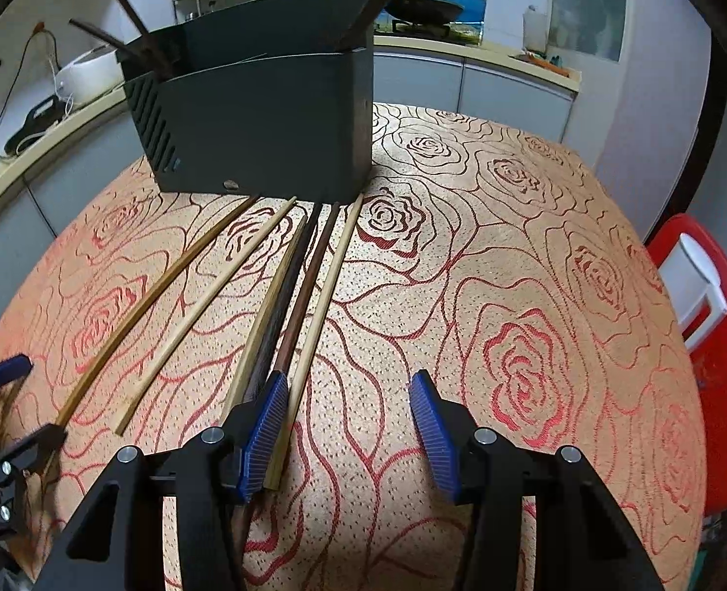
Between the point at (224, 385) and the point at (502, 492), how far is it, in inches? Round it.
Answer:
~5 inches
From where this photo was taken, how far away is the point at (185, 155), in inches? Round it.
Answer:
~8 inches
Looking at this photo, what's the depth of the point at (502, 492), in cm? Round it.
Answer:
~5 centimeters
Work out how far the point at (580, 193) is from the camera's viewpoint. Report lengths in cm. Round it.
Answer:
~27 centimeters
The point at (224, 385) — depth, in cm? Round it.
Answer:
~13 centimeters
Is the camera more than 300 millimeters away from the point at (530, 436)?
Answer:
no
